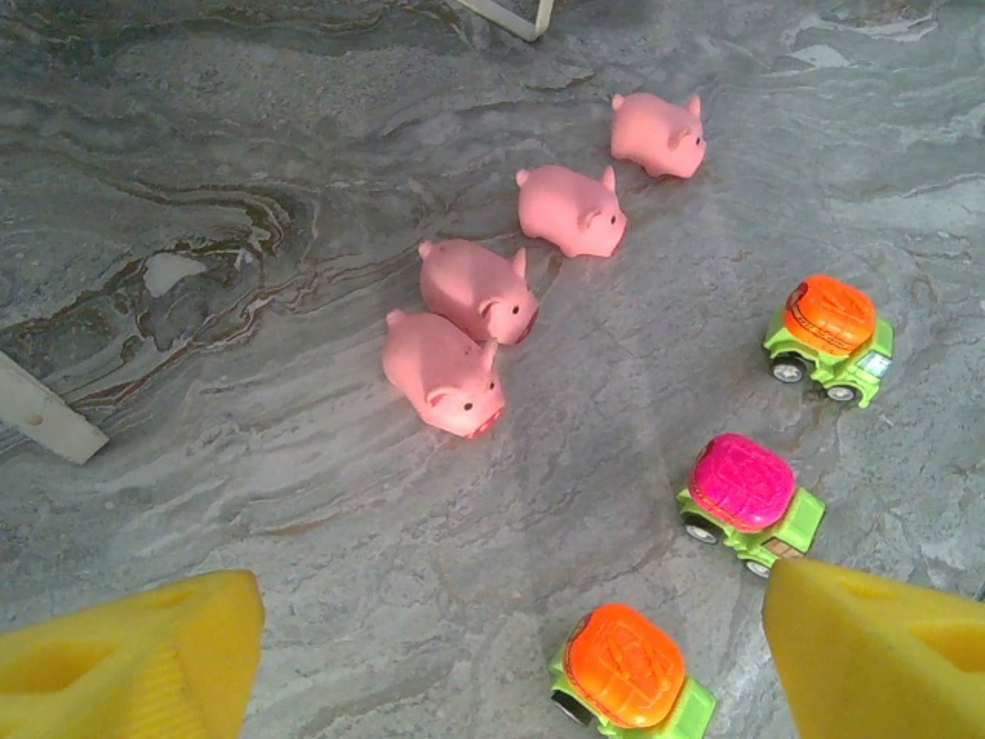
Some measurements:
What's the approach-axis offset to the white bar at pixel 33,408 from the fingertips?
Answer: About 7.1cm
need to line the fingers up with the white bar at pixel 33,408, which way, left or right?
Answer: Left
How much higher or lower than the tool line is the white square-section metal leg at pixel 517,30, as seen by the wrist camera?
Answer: 9.7cm up
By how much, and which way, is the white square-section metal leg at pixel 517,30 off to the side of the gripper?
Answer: 0.5cm right
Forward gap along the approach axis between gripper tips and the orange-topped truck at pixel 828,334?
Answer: About 13.8cm
